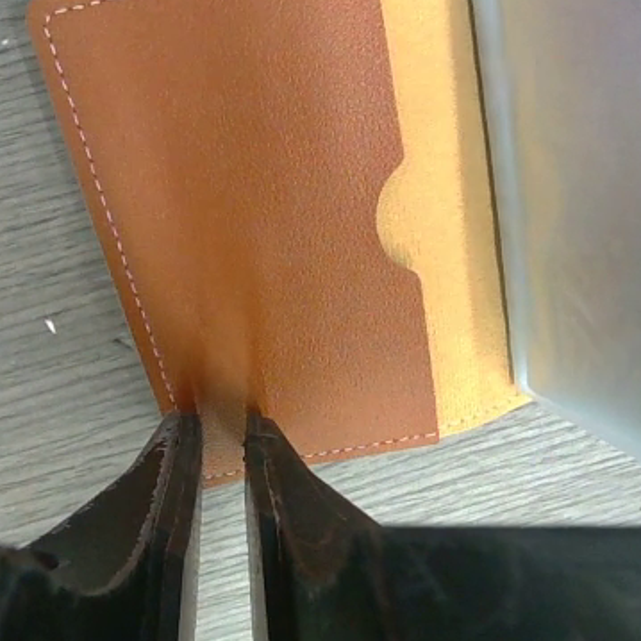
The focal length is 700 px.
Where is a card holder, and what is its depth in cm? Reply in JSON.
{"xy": [265, 91], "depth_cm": 12.5}
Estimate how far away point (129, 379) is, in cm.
14.9
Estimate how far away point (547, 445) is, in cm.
16.7
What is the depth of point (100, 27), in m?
0.120
